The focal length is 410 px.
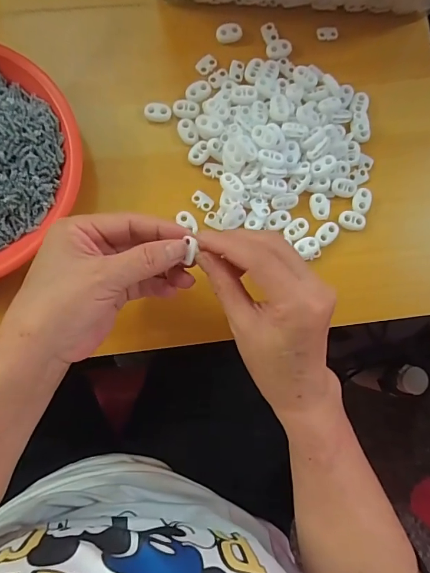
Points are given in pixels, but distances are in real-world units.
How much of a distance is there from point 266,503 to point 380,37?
1.594 ft

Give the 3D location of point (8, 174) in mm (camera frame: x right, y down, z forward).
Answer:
(-155, -84, 304)

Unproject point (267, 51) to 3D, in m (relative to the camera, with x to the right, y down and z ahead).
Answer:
(0.046, -0.206, 0.354)

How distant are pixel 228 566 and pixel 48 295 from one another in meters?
0.199

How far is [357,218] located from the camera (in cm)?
33.9

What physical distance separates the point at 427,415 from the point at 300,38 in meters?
0.842

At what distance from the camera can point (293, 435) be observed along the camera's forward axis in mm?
287

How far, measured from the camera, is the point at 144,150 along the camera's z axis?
13.55 inches

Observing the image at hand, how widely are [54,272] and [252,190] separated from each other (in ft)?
0.560

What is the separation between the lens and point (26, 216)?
312mm

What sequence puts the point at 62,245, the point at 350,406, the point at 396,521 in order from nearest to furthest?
1. the point at 62,245
2. the point at 396,521
3. the point at 350,406

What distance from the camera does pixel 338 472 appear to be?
284 mm

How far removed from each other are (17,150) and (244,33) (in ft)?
0.712

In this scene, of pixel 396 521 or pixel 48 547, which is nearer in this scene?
pixel 48 547

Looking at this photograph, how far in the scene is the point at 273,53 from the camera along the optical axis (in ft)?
1.160

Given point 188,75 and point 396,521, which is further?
point 188,75

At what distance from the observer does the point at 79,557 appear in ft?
0.780

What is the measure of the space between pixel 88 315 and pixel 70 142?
0.155 meters

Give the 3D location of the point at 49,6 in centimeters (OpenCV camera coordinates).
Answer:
(-14.6, -24.6, 35.6)

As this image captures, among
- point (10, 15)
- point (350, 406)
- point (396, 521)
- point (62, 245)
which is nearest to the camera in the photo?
point (62, 245)

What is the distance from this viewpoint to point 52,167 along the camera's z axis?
0.314 m

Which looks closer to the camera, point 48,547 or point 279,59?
point 48,547

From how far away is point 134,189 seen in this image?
34.0 centimetres
